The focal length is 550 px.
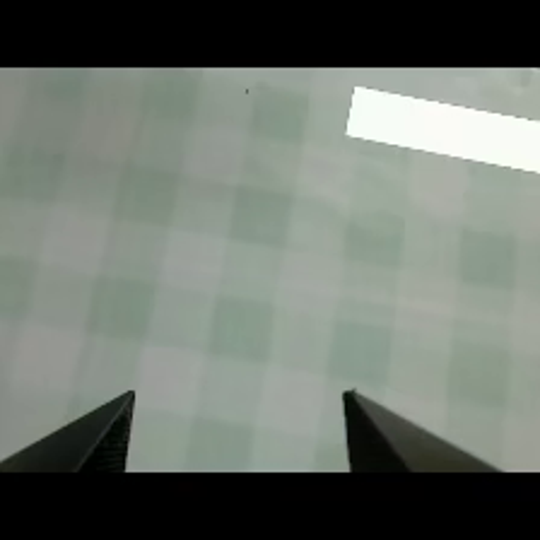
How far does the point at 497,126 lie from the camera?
0.414 meters

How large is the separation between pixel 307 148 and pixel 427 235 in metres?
0.105

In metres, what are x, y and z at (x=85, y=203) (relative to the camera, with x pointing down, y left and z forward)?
(-0.066, 0.101, 0.376)

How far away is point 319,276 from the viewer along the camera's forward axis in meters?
0.373

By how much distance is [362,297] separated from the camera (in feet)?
1.216

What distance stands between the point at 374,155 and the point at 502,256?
4.48 inches

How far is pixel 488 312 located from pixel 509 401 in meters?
0.060

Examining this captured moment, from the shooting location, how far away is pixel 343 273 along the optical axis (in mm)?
375

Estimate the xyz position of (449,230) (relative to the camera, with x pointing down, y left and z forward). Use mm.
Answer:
(-50, -151, 388)

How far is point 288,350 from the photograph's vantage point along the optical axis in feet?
1.173

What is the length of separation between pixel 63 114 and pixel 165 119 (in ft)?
0.231

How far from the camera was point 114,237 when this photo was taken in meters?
0.371

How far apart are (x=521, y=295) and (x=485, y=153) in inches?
4.30

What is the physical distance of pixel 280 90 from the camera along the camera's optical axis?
407 mm

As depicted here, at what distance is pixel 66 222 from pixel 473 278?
280 mm

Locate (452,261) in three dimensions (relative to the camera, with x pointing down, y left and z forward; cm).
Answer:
(-2.7, -15.0, 38.2)

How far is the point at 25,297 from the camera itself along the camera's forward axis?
35.7 cm

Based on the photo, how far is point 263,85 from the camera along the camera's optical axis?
0.407 m
